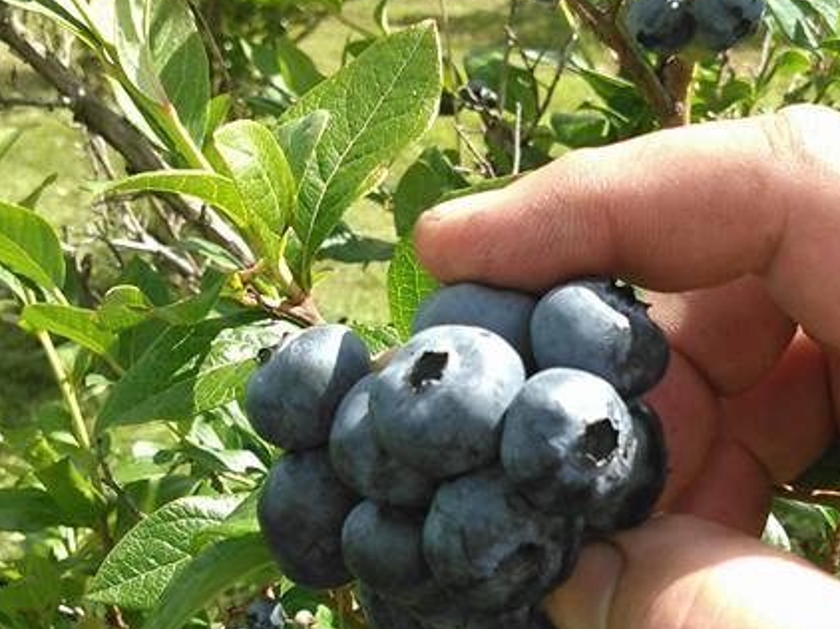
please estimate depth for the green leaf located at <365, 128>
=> 35.6 centimetres
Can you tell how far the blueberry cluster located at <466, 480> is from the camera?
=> 29.9 centimetres
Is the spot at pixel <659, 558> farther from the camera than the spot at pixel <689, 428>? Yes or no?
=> No
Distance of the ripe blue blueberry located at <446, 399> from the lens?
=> 29.5 centimetres
